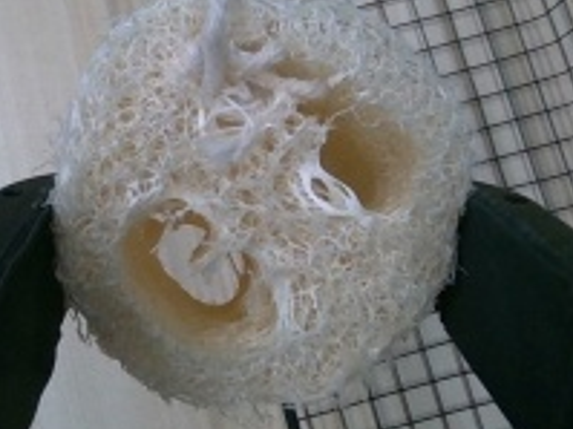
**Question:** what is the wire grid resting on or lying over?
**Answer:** the wire grid is on a pale, light-coloured surface.

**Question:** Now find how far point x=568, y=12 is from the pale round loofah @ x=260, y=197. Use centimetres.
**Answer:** approximately 25 centimetres

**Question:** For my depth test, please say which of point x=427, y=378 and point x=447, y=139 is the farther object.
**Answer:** point x=427, y=378

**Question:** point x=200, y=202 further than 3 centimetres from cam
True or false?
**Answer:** true

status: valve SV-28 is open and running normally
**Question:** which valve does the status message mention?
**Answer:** the status message mentions valve SV-28.

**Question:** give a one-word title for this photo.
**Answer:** loofah

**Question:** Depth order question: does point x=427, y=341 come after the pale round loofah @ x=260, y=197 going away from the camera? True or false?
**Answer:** true

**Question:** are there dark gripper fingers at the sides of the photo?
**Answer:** yes, on both sides

